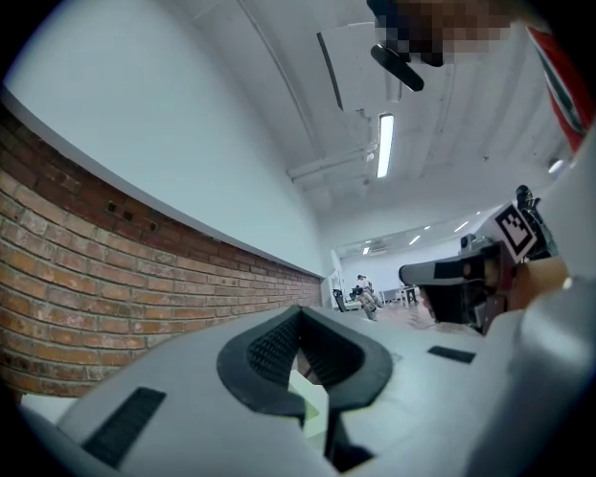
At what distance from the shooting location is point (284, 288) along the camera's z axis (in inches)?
59.77

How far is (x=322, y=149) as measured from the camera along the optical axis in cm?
231.1

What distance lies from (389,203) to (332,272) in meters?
2.181

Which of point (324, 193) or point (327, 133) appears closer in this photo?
point (327, 133)

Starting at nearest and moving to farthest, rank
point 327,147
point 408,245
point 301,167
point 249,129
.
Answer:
point 249,129 < point 301,167 < point 327,147 < point 408,245

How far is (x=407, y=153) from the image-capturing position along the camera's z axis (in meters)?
2.387

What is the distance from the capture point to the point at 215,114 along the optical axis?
0.726 metres

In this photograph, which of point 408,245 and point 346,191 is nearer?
point 346,191

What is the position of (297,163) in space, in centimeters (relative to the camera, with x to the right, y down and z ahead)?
(-0.7, -130.3, 232.1)

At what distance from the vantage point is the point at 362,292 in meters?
3.912

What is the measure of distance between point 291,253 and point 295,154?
1.639 m

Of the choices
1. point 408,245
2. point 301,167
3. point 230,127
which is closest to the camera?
point 230,127

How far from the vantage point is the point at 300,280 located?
204.1 centimetres

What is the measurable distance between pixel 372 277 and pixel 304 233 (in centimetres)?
438.4

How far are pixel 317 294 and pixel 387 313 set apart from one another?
9.359ft

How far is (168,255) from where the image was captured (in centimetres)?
51.5

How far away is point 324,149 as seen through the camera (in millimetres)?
2317

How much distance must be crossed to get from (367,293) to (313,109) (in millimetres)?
4477

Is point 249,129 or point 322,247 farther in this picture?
point 322,247

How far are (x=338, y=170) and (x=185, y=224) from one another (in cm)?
263.2

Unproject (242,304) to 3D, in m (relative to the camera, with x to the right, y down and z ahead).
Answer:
(-0.372, 0.447, 0.897)

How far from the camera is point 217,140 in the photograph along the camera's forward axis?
751mm

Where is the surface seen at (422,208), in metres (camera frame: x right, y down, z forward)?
(2.964, -0.710, 2.793)
